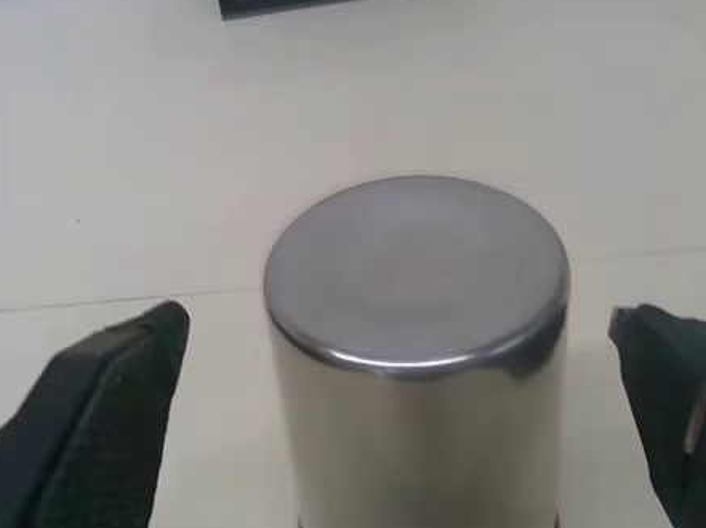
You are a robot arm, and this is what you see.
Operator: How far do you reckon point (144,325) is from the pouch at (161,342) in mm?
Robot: not in frame
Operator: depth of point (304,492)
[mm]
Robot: 106
